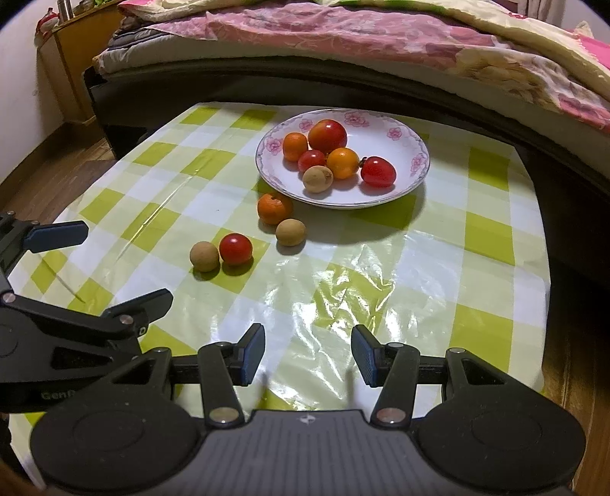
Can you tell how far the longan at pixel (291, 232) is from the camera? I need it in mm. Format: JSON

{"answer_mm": 237}

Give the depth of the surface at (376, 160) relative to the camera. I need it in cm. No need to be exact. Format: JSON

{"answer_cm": 26}

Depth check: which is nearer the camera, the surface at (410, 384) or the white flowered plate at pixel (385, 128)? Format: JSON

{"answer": "surface at (410, 384)"}

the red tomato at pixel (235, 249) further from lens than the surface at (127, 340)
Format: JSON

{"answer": true}

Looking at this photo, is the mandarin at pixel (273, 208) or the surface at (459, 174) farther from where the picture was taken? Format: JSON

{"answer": "surface at (459, 174)"}

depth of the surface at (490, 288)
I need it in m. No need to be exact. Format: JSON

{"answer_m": 0.21}

